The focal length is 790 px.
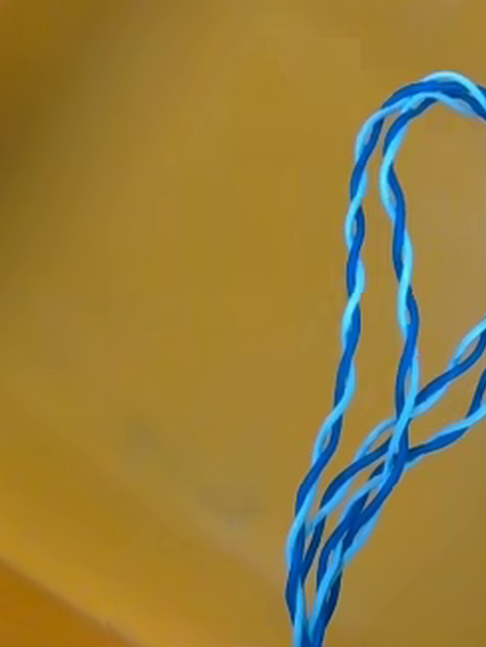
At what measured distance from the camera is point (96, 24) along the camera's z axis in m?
0.213

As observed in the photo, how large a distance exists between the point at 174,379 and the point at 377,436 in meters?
0.066

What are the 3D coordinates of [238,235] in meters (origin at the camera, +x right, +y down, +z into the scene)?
(-0.001, -0.026, 0.230)

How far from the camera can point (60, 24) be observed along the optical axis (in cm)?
21.4

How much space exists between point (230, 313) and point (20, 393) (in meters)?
0.069

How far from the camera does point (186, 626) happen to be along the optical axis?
27.1cm

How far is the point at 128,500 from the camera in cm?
25.7

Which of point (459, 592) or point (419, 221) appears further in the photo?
point (459, 592)

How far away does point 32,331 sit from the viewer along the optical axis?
241 mm

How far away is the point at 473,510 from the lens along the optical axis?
0.836ft

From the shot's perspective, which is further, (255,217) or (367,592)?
(367,592)

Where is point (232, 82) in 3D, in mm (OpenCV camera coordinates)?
(-3, -67, 217)

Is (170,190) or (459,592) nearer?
(170,190)

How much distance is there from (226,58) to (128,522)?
14.7cm

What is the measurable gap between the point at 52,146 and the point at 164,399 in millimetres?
82

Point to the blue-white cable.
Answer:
(331, 534)

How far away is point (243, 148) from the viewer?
0.222 m

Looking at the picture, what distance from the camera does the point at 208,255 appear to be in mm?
232
